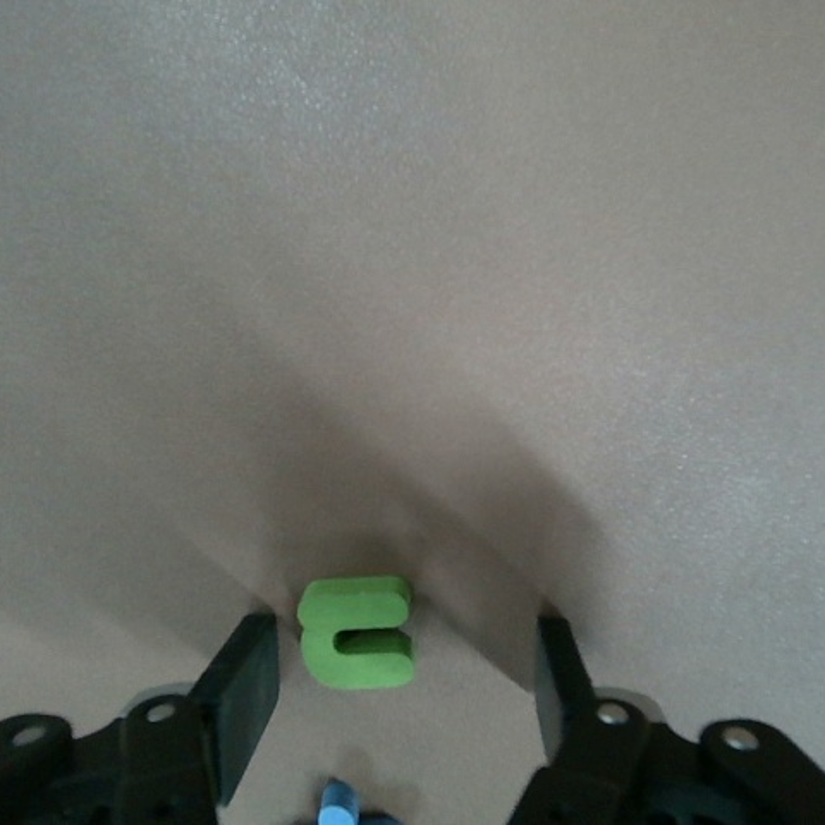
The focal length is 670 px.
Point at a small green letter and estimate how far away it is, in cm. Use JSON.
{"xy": [356, 648], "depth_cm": 14.8}
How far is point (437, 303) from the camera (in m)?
0.136
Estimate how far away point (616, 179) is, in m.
0.131
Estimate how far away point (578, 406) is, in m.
0.141
